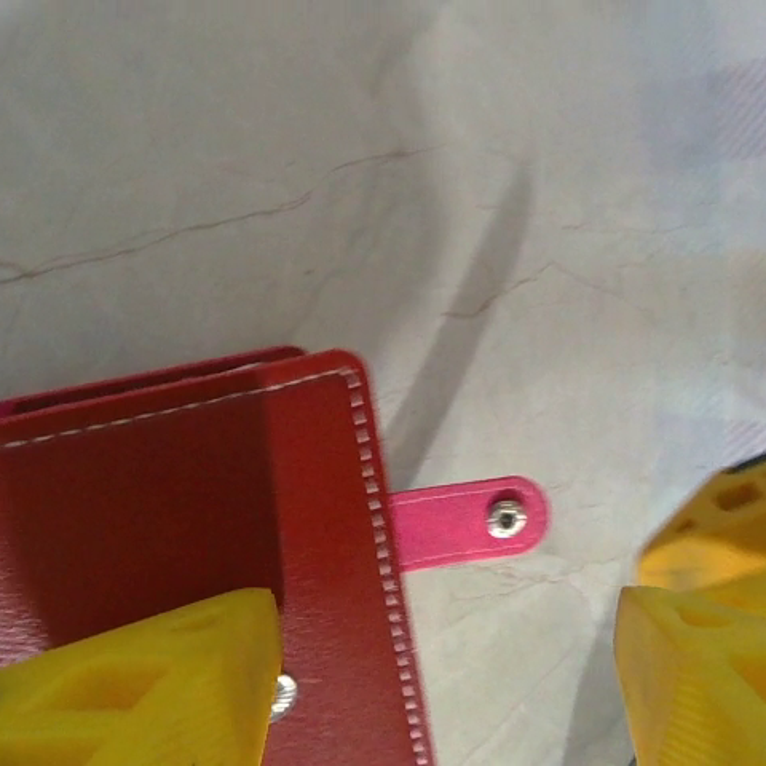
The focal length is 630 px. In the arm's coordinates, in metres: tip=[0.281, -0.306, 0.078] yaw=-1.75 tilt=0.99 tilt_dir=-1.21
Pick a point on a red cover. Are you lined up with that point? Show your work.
Red cover: at (96, 514)
Going straight down, the gripper lands at: (367, 599)
Offset right in the image ≈ -0.036 m
Offset up in the image ≈ 0.019 m
Image right, in the arm's axes = (cos(yaw), sin(yaw)) = (cos(-1.75), sin(-1.75)) = (-0.178, -0.984)
Image up, in the arm's axes = (-sin(yaw), cos(yaw)) = (0.984, -0.178)
Move = offset right × image right + offset up × image up = -0.036 × (-0.178, -0.984) + 0.019 × (0.984, -0.178) = (0.025, 0.032) m
Target = tip + move = (0.281, -0.306) + (0.025, 0.032) = (0.306, -0.274) m
Distance to move = √(0.025² + 0.032²) = 0.041 m
Lined up (within 0.02 m)? 0.041 ≥ 0.02, so no
